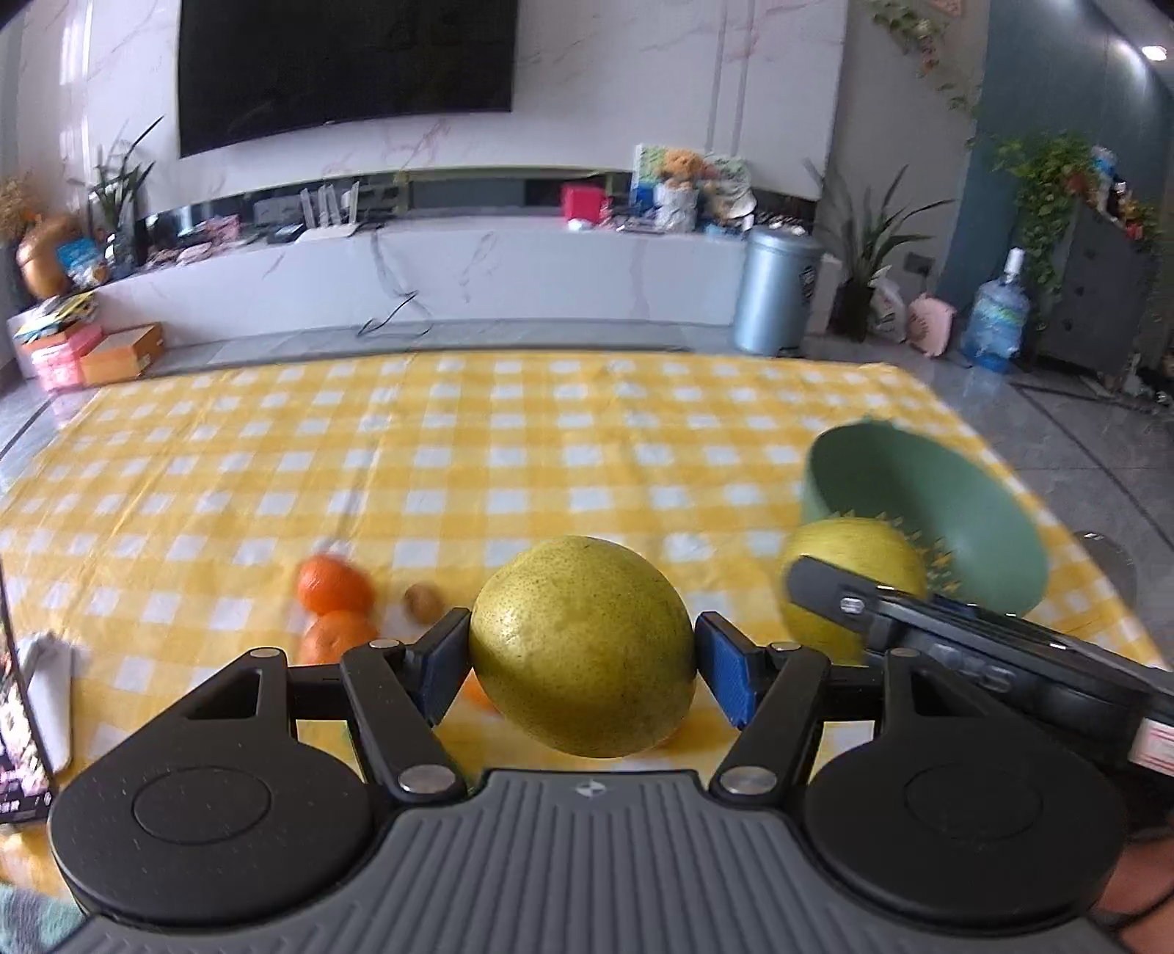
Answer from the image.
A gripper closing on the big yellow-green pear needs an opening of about 2.2 inches.
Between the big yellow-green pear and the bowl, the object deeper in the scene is the bowl.
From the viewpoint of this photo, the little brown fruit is 12.2 inches away.
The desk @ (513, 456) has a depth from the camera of 18.0 inches.
